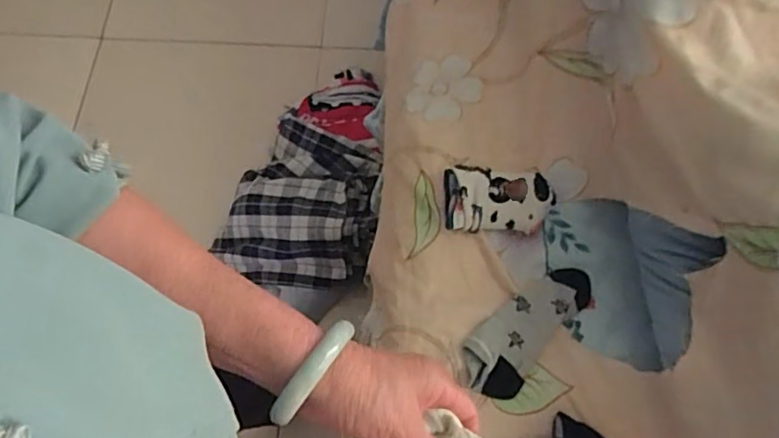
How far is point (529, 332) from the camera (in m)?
0.696
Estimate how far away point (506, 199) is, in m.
0.743
